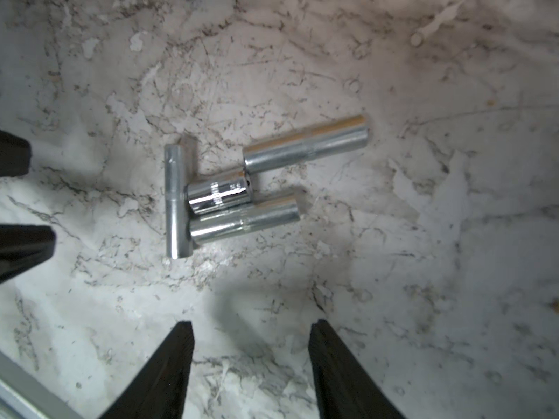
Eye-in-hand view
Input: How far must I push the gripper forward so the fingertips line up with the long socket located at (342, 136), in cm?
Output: 3.1 centimetres
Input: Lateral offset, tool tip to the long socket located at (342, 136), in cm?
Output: 3.4 centimetres to the right
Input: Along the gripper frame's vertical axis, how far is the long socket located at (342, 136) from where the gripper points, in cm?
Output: 6.9 centimetres up
